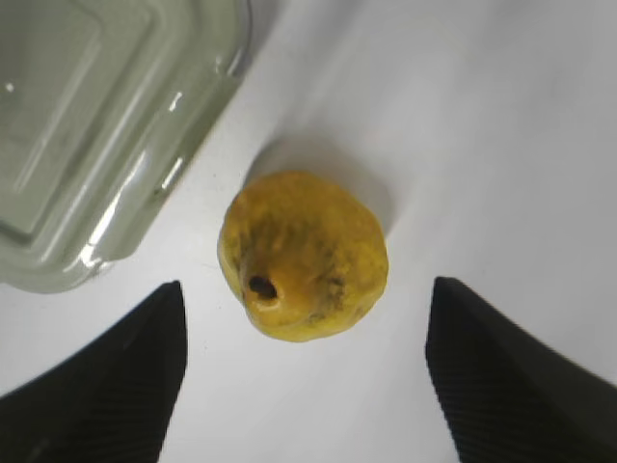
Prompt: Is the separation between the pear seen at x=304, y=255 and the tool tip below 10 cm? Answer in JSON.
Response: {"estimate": true}

